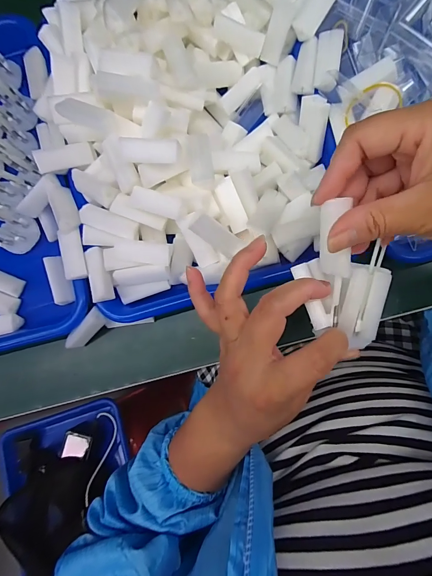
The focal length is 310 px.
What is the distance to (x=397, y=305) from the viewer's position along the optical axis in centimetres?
27.4

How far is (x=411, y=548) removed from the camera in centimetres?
17.5

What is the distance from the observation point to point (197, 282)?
0.22 m

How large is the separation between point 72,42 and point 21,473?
704mm

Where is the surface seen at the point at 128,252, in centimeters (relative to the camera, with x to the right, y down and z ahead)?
(-7.5, -3.2, 28.4)

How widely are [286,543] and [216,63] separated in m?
0.39

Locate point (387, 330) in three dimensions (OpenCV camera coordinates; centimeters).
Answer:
(22.5, 5.4, 39.0)

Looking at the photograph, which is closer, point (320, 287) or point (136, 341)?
point (320, 287)

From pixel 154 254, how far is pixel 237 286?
12.3 centimetres

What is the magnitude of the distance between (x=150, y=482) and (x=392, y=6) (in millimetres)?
458

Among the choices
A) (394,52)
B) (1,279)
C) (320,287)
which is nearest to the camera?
(320,287)

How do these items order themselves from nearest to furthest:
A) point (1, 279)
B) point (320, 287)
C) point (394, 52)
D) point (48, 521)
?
1. point (320, 287)
2. point (394, 52)
3. point (1, 279)
4. point (48, 521)

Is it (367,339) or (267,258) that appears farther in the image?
(267,258)

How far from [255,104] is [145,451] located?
34.3cm

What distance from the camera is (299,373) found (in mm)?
172

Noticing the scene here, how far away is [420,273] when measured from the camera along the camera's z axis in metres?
0.27

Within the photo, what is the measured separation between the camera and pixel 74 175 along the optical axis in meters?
0.29

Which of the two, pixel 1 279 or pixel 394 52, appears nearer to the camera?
pixel 394 52

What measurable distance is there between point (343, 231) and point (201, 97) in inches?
8.00

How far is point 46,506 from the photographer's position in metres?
0.62

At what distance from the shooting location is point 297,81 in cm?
27.3

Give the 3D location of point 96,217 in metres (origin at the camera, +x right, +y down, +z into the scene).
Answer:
(-0.099, -0.060, 0.277)

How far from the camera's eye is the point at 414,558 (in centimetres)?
17.1
